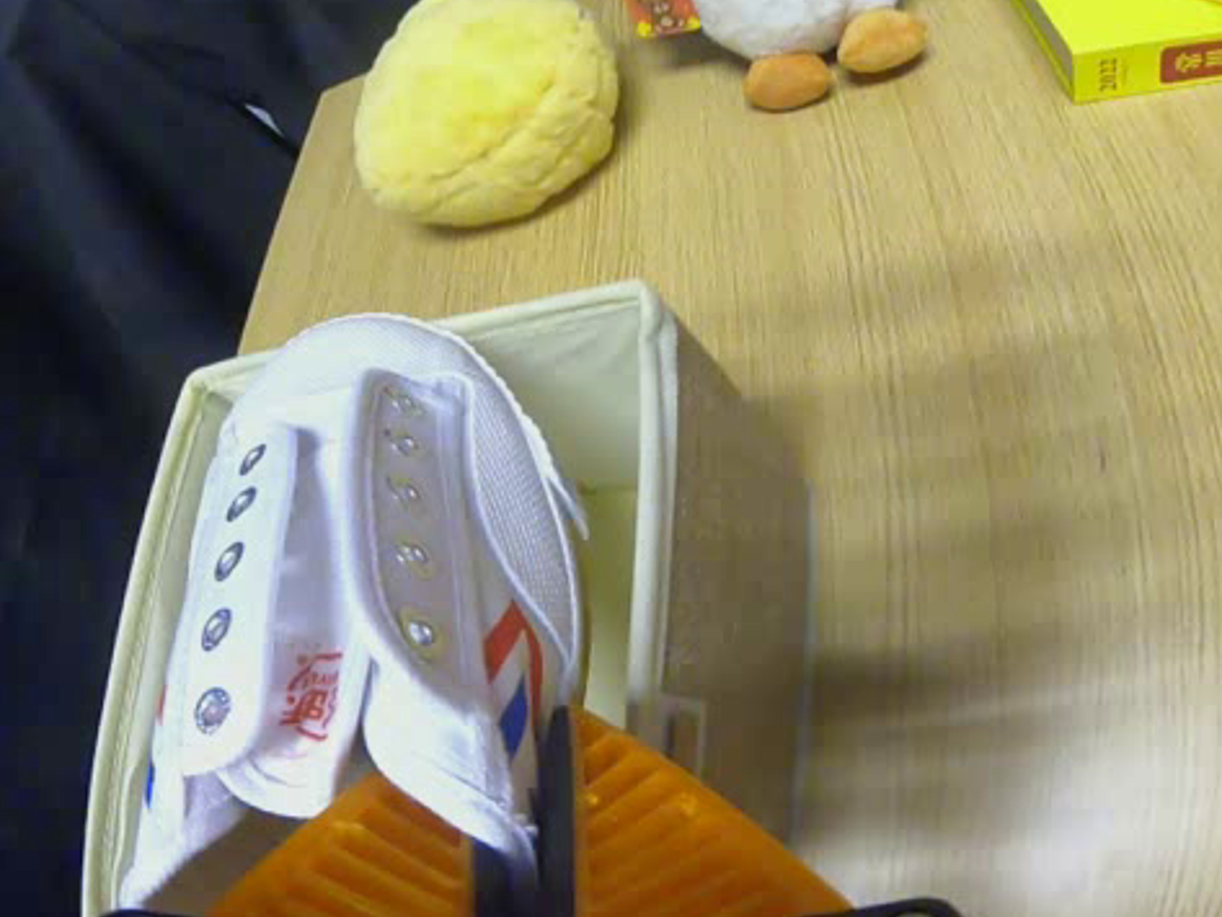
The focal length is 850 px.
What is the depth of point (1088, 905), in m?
0.18
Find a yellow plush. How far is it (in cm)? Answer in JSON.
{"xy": [486, 104], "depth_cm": 42.0}
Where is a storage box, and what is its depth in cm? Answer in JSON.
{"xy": [670, 453], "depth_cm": 18.8}
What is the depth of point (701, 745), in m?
0.18
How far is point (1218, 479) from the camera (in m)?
0.24
